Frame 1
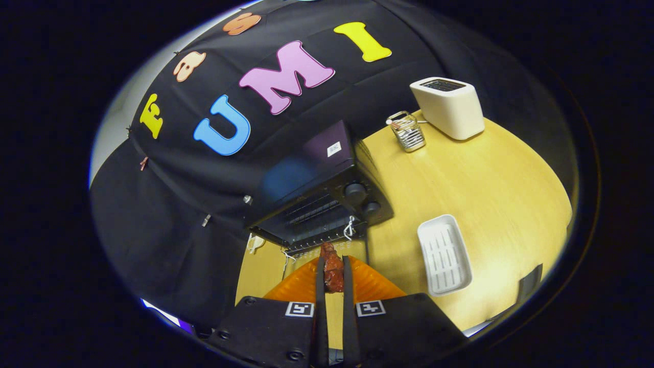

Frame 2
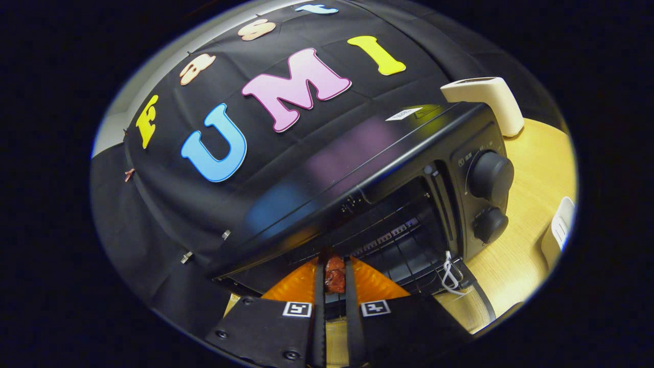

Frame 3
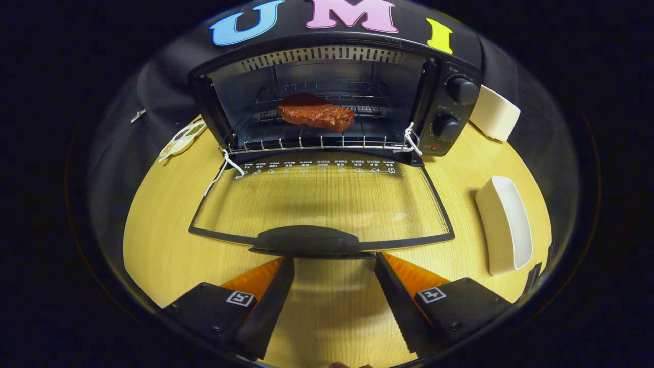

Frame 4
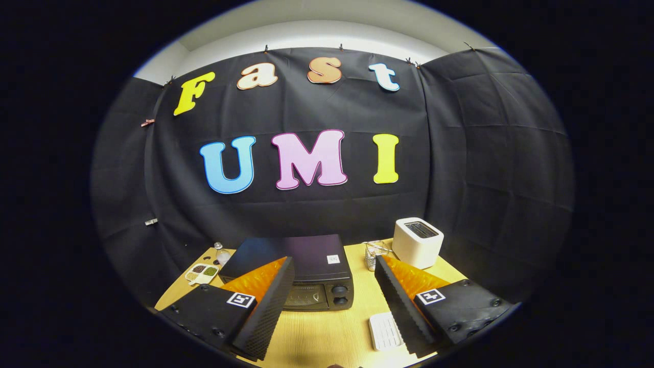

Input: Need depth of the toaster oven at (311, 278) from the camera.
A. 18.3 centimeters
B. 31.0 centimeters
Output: B
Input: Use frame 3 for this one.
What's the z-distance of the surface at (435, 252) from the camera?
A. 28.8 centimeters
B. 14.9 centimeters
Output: B
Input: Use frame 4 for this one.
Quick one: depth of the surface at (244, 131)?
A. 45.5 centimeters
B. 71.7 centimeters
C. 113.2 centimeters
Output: B
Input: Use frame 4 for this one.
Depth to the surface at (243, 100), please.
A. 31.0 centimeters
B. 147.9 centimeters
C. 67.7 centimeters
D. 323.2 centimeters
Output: C
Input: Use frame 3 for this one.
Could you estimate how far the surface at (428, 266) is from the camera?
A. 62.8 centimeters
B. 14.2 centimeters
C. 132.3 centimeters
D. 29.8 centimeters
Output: B
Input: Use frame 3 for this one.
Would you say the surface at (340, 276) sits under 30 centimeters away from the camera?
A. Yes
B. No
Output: A
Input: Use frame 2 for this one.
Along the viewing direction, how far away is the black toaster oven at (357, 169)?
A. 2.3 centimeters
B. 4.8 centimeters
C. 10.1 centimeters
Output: C
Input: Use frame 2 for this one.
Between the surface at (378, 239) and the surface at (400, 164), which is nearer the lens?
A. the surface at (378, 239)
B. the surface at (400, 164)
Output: B
